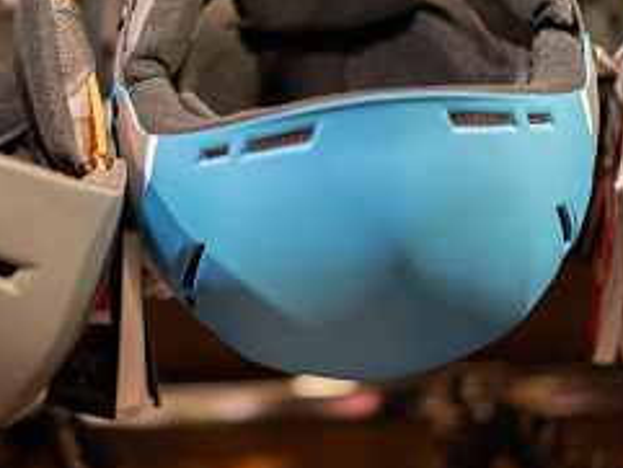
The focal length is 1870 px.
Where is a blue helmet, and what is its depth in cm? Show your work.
Pixel: (358, 133)
Edges: (140, 236), (580, 29)
Apparent span = sqrt((580 - 140)^2 + (236 - 29)^2) = 486 px
True span: about 22.4 cm
Depth = focal length * true span / apparent span = 1870 * 22.4 / 486 = 86.2 cm
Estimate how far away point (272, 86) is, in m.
1.078
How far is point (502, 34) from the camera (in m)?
1.009
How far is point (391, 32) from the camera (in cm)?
107.8
